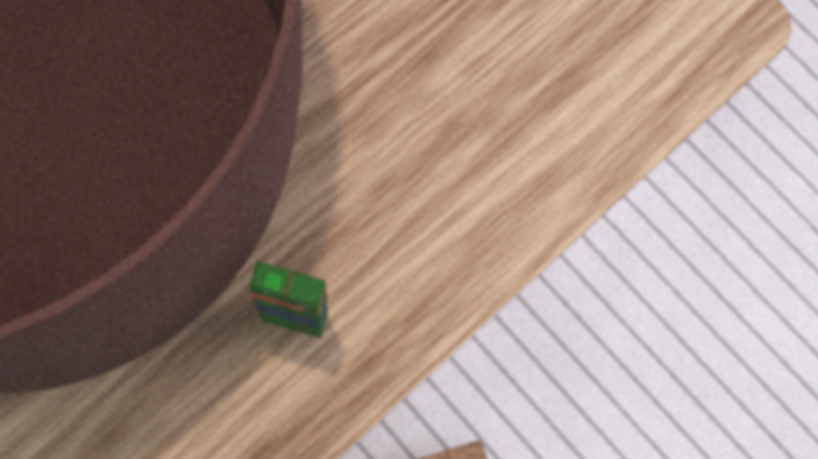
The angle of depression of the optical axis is 76°.
